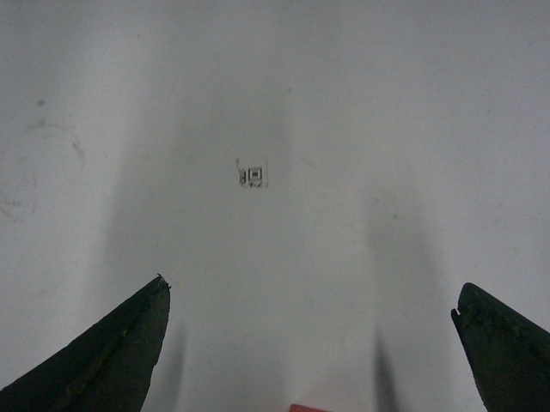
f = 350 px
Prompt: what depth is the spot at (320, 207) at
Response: Around 18.7 centimeters.

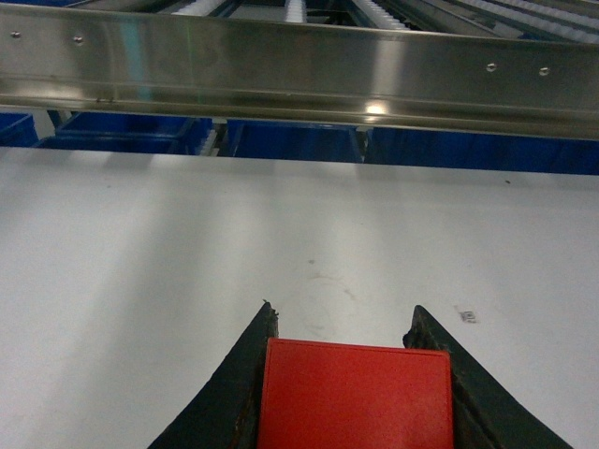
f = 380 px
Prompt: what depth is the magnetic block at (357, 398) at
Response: Around 6.6 centimeters.

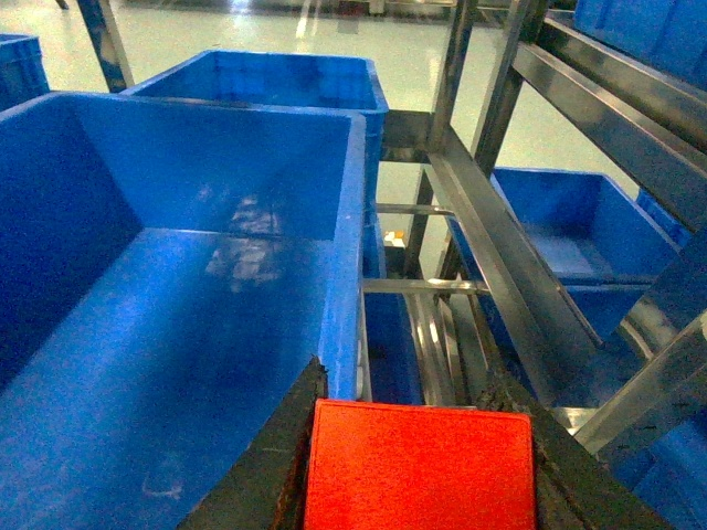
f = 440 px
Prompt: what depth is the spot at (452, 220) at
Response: Around 81.5 centimeters.

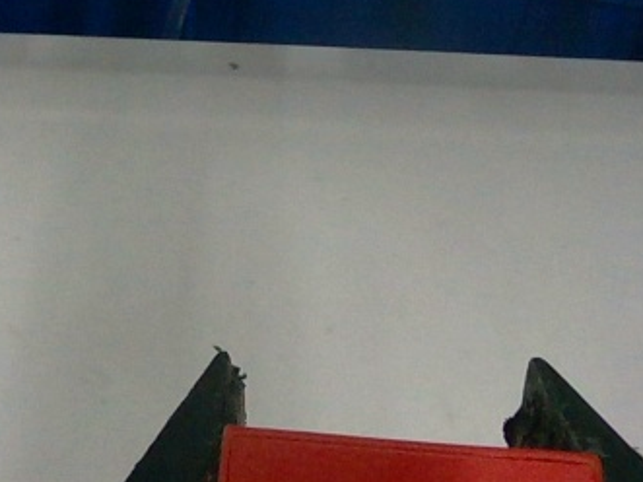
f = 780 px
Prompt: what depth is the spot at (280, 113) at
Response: Around 46.4 centimeters.

